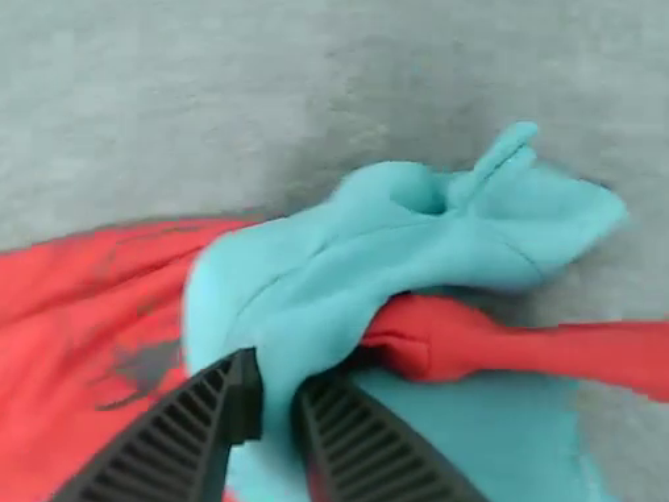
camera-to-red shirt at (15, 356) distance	26.1 centimeters
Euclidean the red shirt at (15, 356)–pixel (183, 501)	21.2 centimeters
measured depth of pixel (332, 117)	29.9 centimeters
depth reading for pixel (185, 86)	30.7 centimeters
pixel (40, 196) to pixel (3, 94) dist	6.2 centimeters
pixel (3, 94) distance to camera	31.2 centimeters
